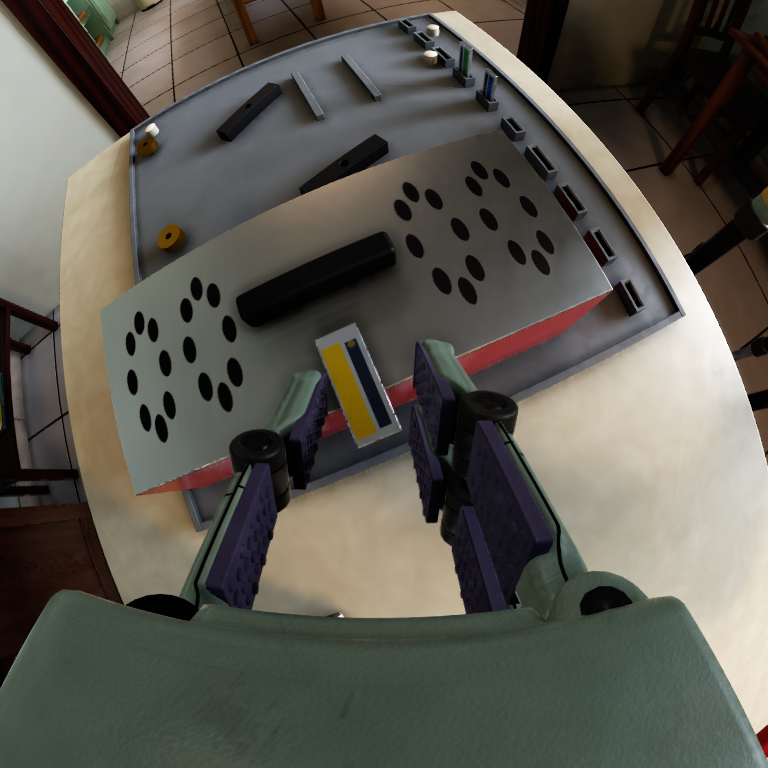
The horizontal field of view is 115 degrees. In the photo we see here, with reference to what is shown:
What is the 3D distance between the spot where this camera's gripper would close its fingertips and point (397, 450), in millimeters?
118

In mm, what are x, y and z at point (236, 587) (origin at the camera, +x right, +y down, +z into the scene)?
(-27, 38, 60)

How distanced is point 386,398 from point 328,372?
2.9cm

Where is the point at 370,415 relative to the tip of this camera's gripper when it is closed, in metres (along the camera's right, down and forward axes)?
(-0.001, 0.003, 0.037)

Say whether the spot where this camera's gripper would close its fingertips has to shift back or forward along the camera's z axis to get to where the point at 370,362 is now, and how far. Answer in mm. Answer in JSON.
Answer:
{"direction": "forward", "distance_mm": 41}

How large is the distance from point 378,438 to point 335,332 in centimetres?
5.3

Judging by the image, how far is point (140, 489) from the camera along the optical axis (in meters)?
0.17

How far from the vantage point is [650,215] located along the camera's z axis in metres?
0.27

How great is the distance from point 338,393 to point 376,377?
0.061 ft

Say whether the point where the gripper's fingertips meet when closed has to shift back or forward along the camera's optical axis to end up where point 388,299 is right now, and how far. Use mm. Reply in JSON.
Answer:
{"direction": "forward", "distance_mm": 50}

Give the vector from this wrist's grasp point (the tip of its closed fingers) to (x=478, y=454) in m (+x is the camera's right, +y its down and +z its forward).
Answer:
(0.026, 0.004, -0.049)

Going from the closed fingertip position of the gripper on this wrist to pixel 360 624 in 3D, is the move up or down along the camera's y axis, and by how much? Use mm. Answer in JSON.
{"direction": "down", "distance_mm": 18}

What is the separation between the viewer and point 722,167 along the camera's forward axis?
1.11 m

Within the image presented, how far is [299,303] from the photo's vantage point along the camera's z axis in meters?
0.18

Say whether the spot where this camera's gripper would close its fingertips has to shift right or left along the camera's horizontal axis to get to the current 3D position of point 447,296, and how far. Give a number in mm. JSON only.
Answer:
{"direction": "right", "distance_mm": 35}

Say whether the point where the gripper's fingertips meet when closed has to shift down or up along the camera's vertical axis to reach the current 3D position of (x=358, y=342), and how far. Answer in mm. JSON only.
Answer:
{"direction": "up", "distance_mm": 30}

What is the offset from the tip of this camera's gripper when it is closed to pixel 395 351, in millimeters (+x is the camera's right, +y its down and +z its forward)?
(10, -26, 45)

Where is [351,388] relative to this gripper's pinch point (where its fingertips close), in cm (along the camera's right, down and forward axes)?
(-0.9, -0.9, 4.0)

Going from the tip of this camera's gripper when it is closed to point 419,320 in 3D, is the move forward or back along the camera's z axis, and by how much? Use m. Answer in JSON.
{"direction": "forward", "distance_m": 0.047}

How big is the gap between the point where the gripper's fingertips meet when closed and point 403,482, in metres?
0.13
